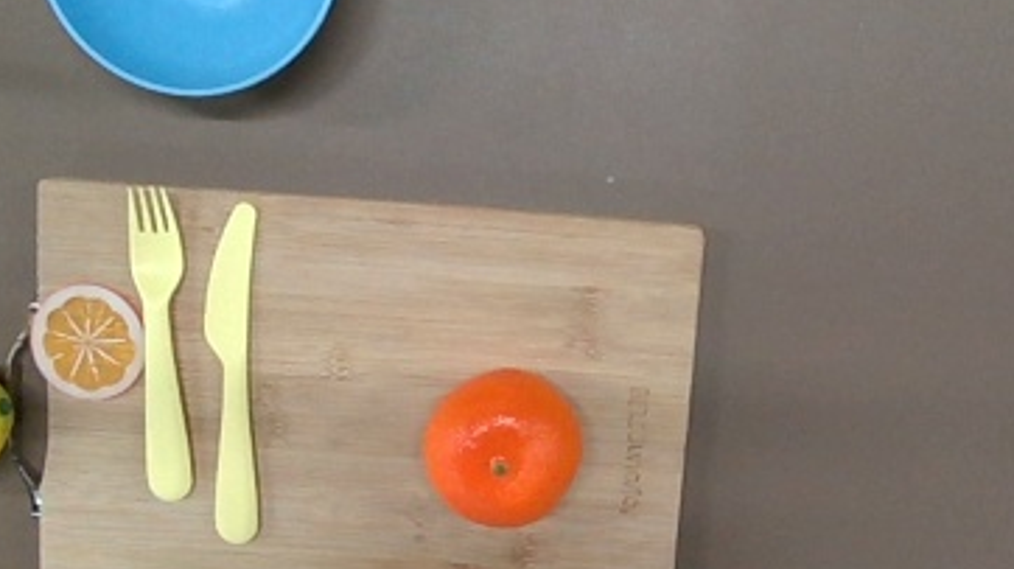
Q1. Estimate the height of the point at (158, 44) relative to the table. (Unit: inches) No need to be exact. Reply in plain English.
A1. Measured up from the table, the point at (158, 44) is at 1 in.

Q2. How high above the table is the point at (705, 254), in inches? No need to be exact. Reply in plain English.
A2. Measured up from the table, the point at (705, 254) is at 0 in.

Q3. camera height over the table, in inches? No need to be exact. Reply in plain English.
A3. The camera is 22 in above the table.

